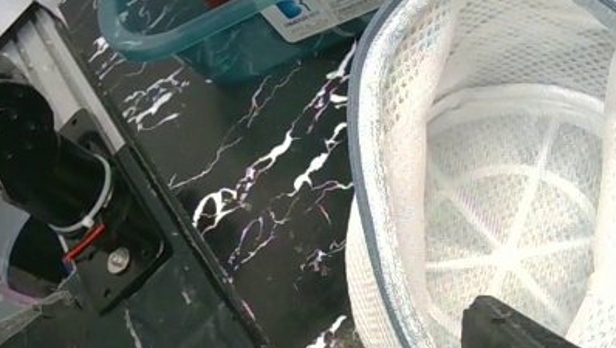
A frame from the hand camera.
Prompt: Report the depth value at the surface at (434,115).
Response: The depth is 33.7cm.

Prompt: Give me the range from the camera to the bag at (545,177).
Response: It's roughly 32.7cm from the lens.

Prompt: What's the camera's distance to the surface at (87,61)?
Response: About 62.6cm from the camera.

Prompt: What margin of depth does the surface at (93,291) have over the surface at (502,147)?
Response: Approximately 13.3cm.

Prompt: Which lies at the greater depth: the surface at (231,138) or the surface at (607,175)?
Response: That's the surface at (231,138).

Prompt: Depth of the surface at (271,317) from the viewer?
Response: 38.5cm, roughly.

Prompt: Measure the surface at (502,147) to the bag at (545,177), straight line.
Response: About 2.5cm apart.

